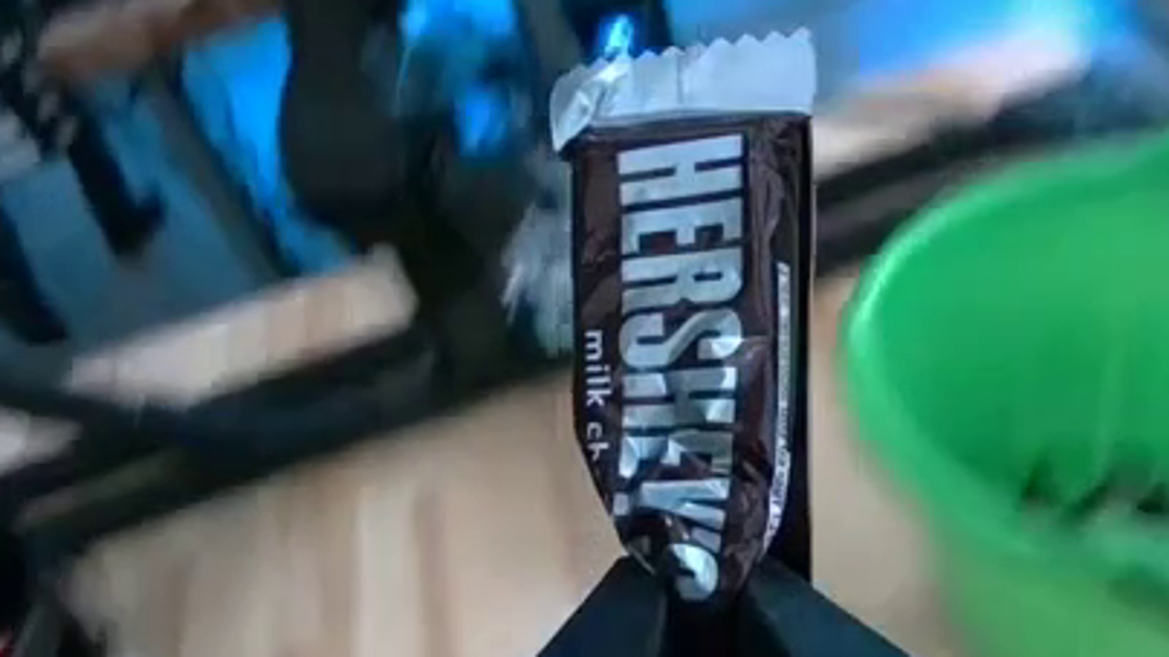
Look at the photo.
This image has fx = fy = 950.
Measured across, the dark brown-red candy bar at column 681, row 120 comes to 2.4 cm.
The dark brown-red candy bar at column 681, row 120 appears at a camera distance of 9.9 cm.
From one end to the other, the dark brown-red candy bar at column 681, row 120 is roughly 5.8 cm.
